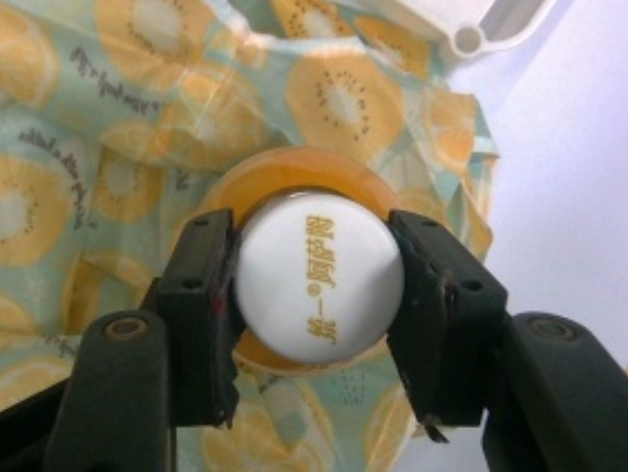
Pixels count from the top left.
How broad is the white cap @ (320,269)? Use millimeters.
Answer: 32
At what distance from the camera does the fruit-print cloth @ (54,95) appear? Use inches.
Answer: 7.0
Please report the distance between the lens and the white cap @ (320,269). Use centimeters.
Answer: 9.3
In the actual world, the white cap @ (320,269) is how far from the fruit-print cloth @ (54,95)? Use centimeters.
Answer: 13.4
